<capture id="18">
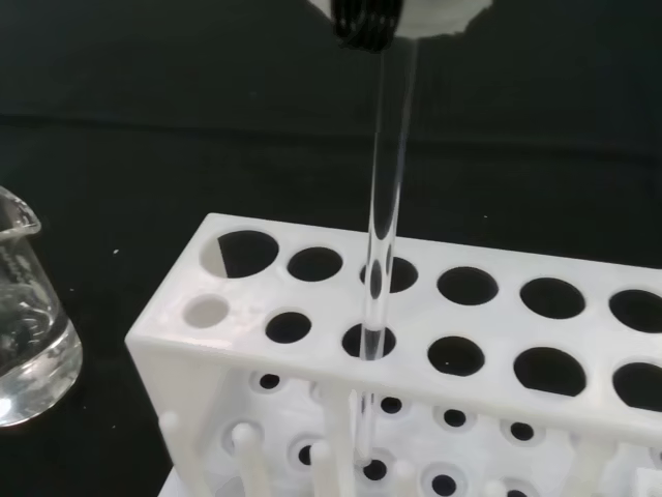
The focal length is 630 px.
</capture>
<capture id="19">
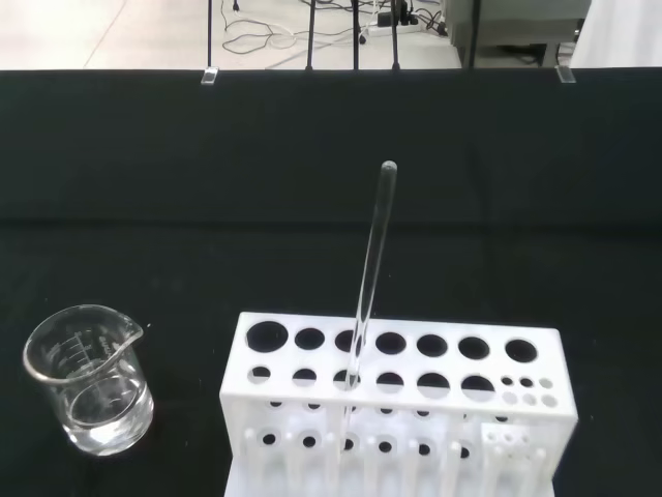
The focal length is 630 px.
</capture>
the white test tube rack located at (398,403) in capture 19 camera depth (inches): 15.9
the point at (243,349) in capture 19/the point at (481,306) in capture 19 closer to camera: point at (243,349) in capture 19
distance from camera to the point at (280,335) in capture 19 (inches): 18.2
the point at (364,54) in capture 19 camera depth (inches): 100.9
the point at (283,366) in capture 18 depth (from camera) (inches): 8.0
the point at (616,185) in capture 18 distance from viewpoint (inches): 15.9
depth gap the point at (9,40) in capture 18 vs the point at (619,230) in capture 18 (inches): 10.7
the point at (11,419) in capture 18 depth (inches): 11.5
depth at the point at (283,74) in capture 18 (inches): 21.6
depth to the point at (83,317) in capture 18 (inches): 13.7
